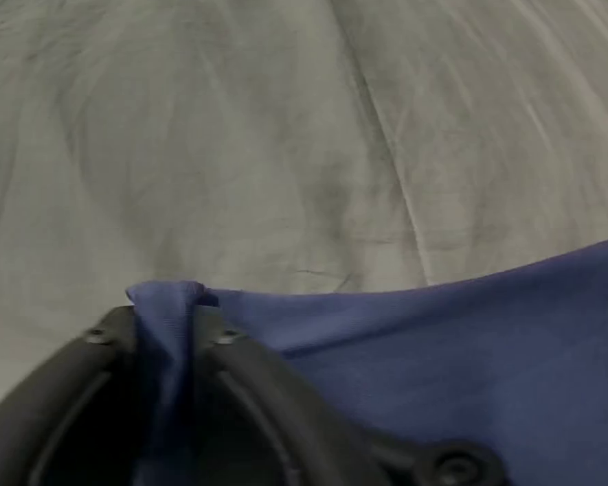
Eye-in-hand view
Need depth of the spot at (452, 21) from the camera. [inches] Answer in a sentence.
Relative to the camera, the spot at (452, 21) sits at a depth of 8.2 inches.
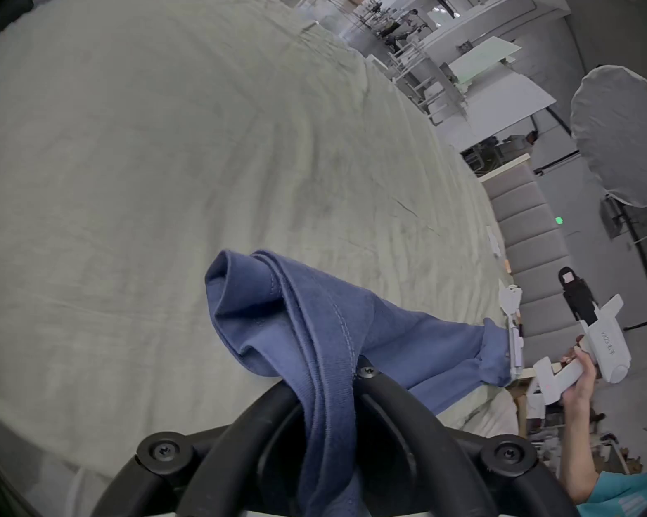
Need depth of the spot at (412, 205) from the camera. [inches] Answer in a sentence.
Relative to the camera, the spot at (412, 205) sits at a depth of 16.6 inches.
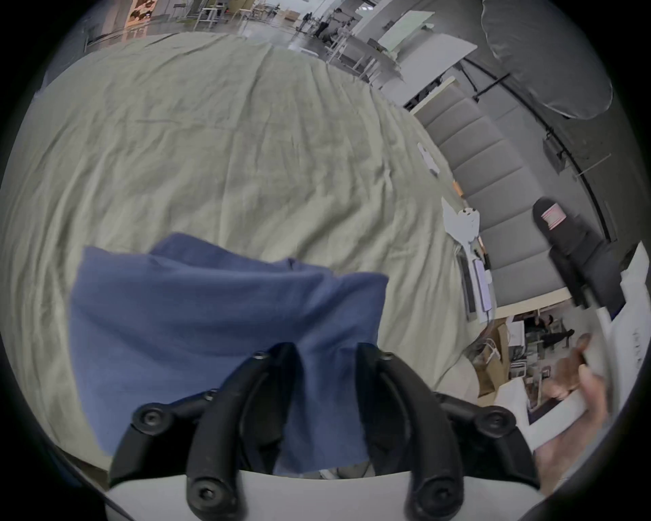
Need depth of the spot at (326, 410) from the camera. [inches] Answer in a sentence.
Relative to the camera, the spot at (326, 410) sits at a depth of 5.2 inches.
